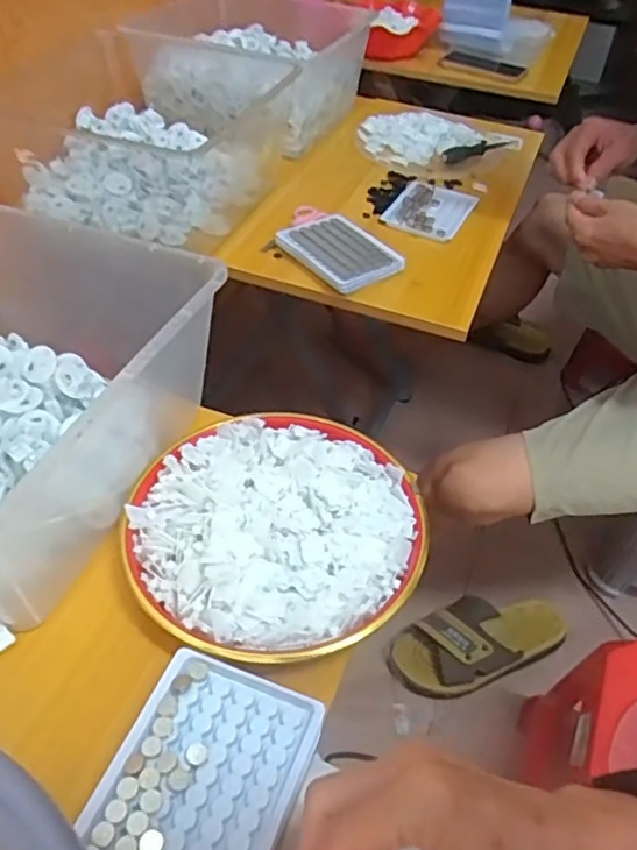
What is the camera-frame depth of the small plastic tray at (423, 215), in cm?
90.4
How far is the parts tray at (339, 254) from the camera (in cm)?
80.1
